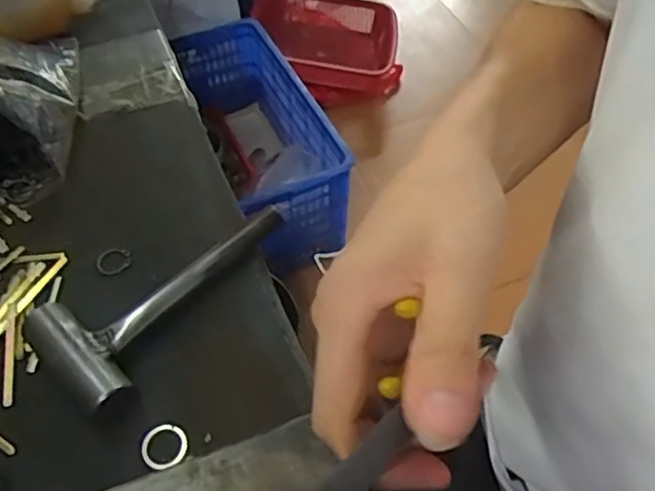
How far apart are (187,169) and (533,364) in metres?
0.293

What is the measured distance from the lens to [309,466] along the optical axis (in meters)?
0.344

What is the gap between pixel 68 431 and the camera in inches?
14.85

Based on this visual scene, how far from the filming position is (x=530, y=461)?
0.385m

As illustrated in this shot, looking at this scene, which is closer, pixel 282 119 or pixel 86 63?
pixel 86 63

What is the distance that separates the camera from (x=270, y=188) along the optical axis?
1.183 metres

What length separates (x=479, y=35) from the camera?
7.106 ft

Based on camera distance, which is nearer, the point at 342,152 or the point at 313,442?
the point at 313,442

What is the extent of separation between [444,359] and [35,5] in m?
0.508

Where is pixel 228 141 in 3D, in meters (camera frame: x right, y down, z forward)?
(-0.222, -0.235, 1.462)

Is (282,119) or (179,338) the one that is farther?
(282,119)

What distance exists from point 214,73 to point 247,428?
1.172 m

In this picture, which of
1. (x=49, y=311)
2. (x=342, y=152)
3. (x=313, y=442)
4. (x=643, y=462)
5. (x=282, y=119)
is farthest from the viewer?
(x=282, y=119)

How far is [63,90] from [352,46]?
4.387ft

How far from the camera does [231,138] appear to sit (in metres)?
1.472

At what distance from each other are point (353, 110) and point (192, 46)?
41.9cm

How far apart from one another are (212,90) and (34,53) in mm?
931

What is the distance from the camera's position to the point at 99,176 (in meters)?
0.500

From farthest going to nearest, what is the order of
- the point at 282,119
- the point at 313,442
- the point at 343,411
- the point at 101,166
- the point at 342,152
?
the point at 282,119, the point at 342,152, the point at 101,166, the point at 313,442, the point at 343,411

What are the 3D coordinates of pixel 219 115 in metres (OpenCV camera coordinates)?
(-0.243, -0.293, 1.465)

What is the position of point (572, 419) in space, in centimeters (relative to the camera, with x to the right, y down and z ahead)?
(12.9, 9.2, 34.3)

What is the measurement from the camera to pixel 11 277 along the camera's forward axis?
0.438 m

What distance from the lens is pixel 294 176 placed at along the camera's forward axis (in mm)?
1247
